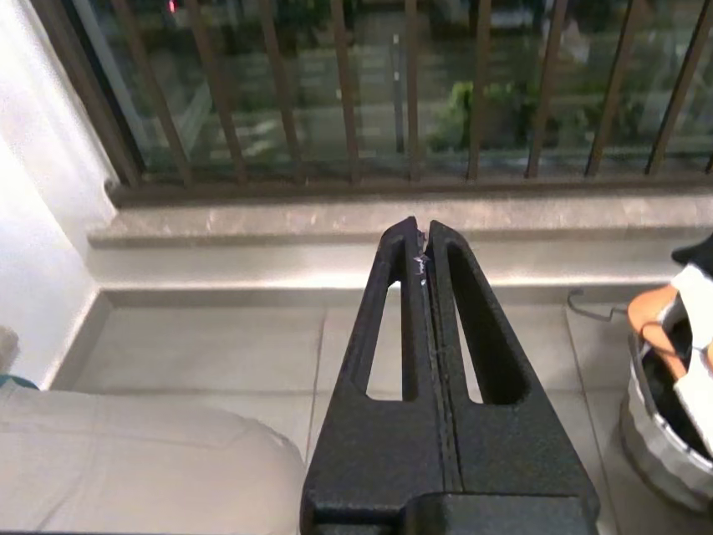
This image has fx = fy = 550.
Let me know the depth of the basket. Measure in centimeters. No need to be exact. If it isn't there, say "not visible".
83
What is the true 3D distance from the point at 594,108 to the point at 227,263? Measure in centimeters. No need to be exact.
87
